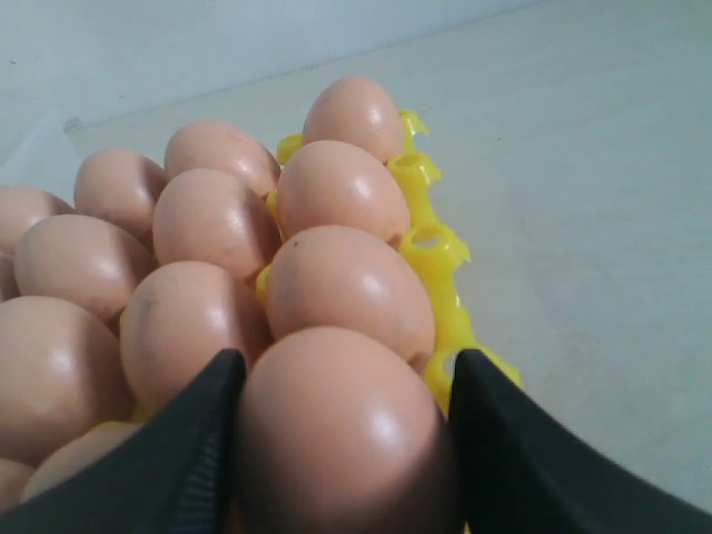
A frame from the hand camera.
Say the depth of the front-corner egg at column 346, row 435. In centimetres, please. Round it. Digits only. 9
Work out how much farther the spot at column 679, row 147 lies from the camera than the tray at column 428, row 238 does. In centimetres, please. Round it. Digits only. 6
How far does the spot at column 391, row 445 lie from the point of view of this shot? In centimetres, please. Round it. Digits only. 9
